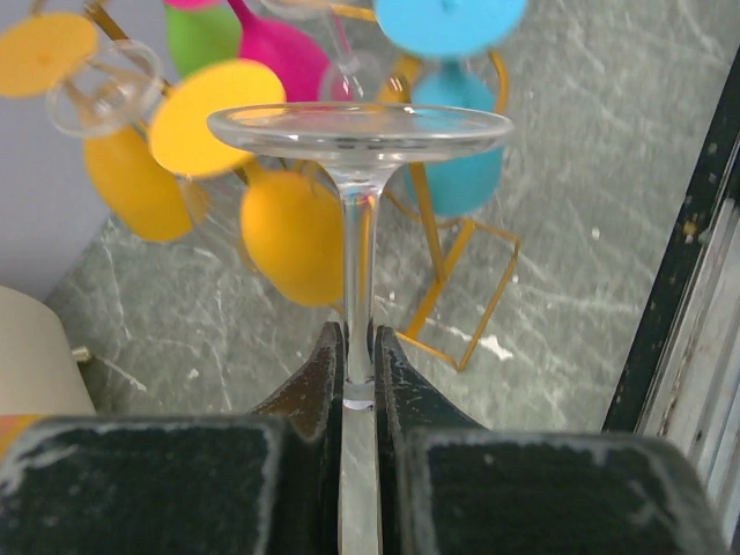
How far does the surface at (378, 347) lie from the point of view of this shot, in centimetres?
about 13 centimetres
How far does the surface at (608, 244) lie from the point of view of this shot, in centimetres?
about 51 centimetres
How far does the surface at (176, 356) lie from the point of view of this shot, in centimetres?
about 56 centimetres
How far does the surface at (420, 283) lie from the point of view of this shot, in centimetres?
about 54 centimetres
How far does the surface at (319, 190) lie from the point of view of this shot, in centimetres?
about 30 centimetres
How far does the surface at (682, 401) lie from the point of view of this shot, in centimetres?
about 44 centimetres
